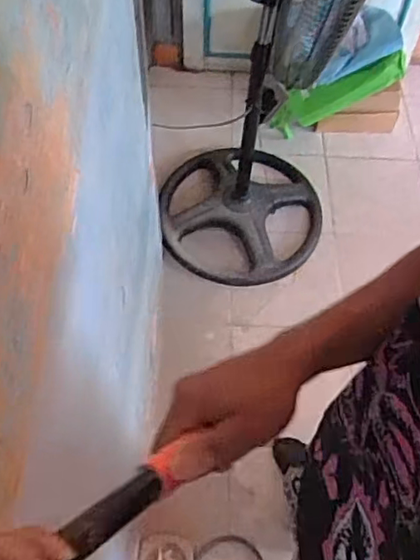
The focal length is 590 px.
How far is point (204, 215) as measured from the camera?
5.556 ft

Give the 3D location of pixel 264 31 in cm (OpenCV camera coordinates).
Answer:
(11.6, -53.2, 119.9)

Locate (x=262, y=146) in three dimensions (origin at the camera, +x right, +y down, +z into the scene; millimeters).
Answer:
(172, -436, 1876)

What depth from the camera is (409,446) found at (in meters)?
0.36

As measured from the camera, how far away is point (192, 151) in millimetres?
1819

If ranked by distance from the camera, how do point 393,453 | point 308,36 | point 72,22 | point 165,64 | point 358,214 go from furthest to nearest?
1. point 165,64
2. point 358,214
3. point 308,36
4. point 72,22
5. point 393,453

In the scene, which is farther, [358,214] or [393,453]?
[358,214]

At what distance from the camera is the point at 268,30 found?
118.7 centimetres

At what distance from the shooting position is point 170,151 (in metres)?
1.80

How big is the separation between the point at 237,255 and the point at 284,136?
479 millimetres

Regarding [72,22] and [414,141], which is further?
[414,141]

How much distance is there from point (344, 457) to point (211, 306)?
1107mm

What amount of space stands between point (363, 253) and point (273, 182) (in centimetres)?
34.5

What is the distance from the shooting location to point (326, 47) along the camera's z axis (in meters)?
1.27

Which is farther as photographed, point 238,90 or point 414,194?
point 238,90

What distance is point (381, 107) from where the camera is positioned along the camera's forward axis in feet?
6.25

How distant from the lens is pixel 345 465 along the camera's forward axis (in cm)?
48.3

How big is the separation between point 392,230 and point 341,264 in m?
0.20

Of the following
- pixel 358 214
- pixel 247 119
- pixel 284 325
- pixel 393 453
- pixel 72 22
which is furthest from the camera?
pixel 358 214

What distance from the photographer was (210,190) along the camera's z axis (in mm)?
1747

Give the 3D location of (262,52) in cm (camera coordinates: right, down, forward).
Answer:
(11.4, -49.2, 122.0)

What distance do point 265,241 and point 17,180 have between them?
131.2cm

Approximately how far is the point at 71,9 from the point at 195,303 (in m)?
1.12
